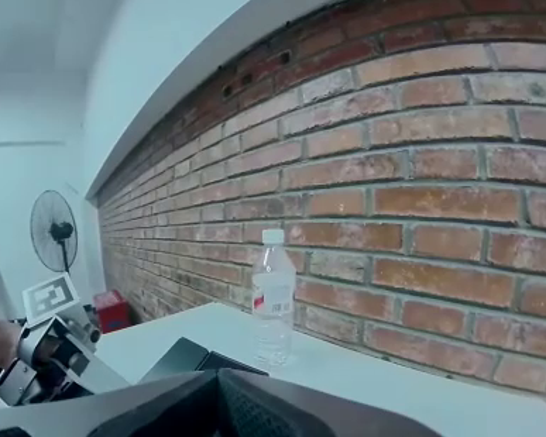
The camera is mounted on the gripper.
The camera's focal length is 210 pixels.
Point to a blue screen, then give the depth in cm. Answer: I don't see a blue screen.
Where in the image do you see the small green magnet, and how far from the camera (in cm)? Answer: This image doesn't seem to have a small green magnet in it.
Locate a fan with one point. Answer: (54,233)
